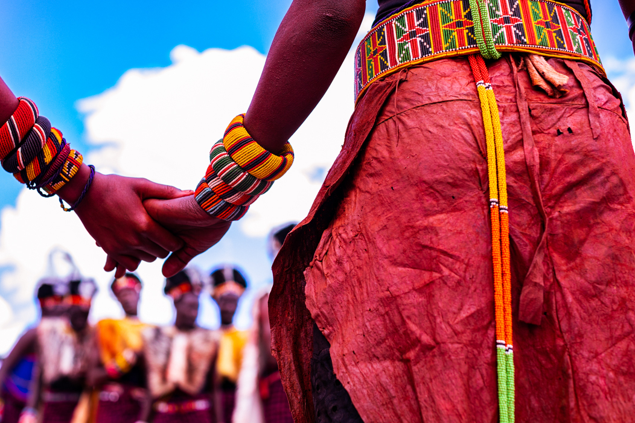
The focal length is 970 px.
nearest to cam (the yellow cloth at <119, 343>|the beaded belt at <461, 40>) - The beaded belt
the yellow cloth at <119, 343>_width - 0.26 m
